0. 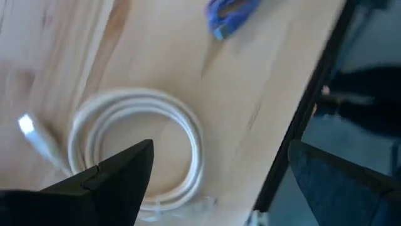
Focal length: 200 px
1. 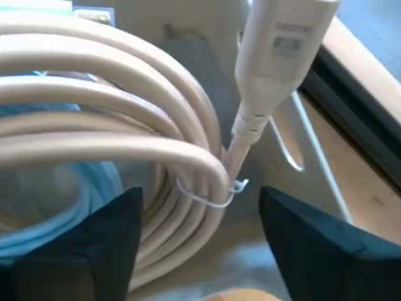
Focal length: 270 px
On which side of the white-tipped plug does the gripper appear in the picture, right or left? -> Left.
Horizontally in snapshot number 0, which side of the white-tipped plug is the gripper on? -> Right.
